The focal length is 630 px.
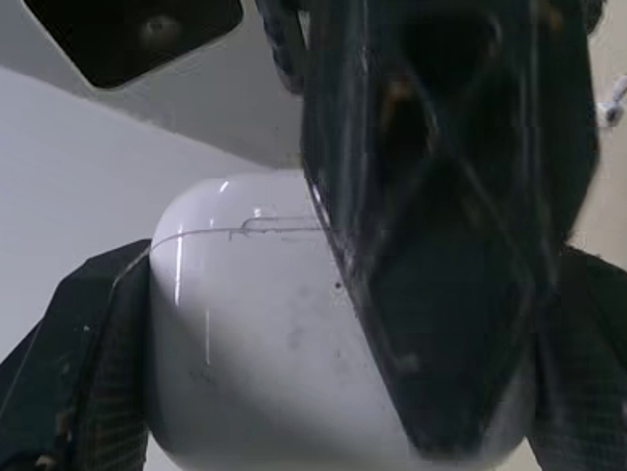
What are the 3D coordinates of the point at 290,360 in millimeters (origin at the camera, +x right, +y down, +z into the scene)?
(-3, 15, 77)

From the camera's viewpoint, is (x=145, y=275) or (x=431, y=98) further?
(x=145, y=275)

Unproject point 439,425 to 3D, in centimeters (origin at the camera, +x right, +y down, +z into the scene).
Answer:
(1.3, 1.9, 6.6)

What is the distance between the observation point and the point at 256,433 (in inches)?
3.05

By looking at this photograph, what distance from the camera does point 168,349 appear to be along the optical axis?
7.9 centimetres

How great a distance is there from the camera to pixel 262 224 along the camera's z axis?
8.4cm

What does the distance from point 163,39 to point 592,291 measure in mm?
98

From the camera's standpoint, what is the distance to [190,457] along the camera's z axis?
7.9 centimetres

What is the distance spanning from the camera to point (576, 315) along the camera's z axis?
7.4 centimetres

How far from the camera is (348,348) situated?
78 millimetres

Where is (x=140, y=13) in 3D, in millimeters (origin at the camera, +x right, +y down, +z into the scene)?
(-35, -45, 125)

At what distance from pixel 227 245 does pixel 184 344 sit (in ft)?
0.046

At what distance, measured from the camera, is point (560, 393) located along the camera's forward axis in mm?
77

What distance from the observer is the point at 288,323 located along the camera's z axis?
78 mm

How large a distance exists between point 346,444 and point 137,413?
2.6 centimetres

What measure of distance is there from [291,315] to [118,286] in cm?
2.2

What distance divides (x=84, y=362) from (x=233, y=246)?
0.025m

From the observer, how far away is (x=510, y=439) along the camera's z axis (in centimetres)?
8.0

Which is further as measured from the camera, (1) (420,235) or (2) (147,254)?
(2) (147,254)
